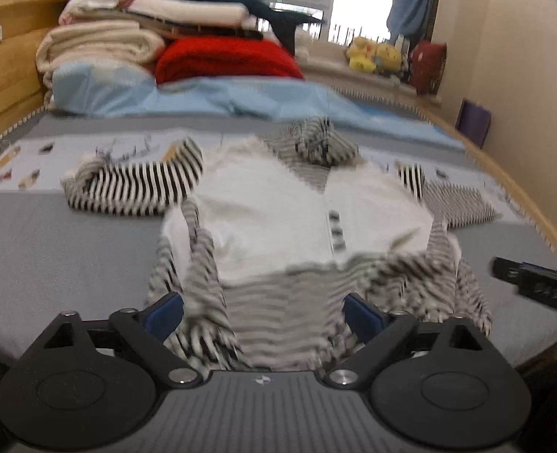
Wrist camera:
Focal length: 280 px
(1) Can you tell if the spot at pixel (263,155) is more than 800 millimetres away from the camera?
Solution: No.
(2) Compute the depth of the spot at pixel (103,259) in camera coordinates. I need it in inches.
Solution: Estimated at 13.8 inches.
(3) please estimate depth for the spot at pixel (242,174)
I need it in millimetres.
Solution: 557 millimetres or so.
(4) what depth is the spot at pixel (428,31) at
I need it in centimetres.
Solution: That's 138.2 centimetres.
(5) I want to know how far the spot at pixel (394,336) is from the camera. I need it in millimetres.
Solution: Roughly 78 millimetres from the viewpoint.
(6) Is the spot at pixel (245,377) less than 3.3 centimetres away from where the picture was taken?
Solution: No.
